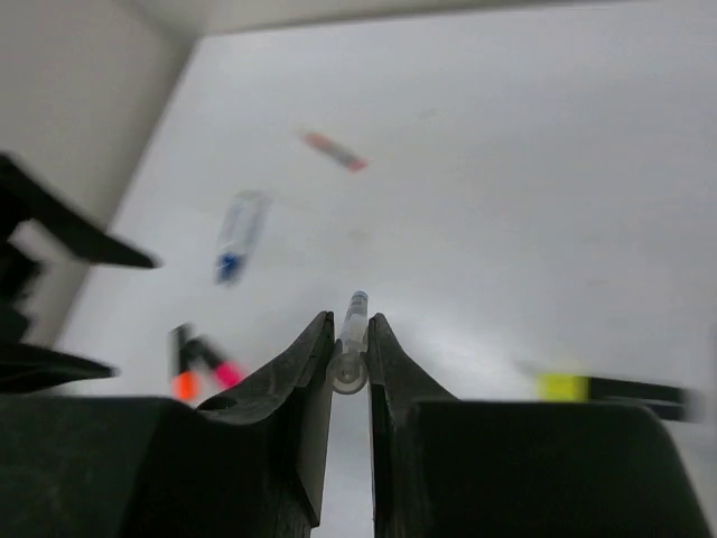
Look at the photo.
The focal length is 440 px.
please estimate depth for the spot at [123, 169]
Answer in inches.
34.2 inches.
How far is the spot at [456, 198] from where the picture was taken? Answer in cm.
47.4 centimeters.
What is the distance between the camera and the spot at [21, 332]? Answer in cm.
31.8 centimeters.
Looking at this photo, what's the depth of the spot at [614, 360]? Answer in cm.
35.8 centimeters.
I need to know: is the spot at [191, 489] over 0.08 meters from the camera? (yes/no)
No.
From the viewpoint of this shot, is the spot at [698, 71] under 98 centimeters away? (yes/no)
Yes.
